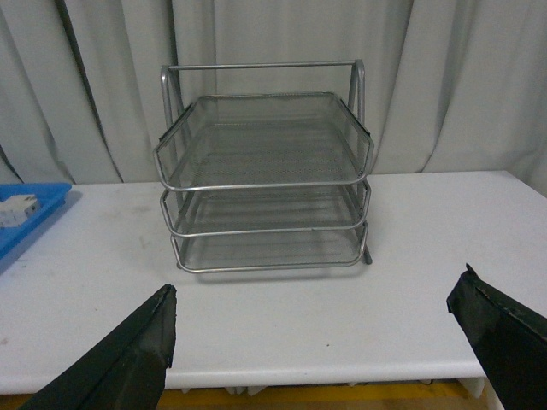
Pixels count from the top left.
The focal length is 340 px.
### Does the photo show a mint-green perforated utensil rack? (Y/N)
N

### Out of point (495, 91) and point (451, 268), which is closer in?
point (451, 268)

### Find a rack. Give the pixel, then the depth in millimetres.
(265, 184), 389 mm

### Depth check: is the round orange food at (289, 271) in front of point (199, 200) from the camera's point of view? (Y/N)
The camera can't see the round orange food from here.

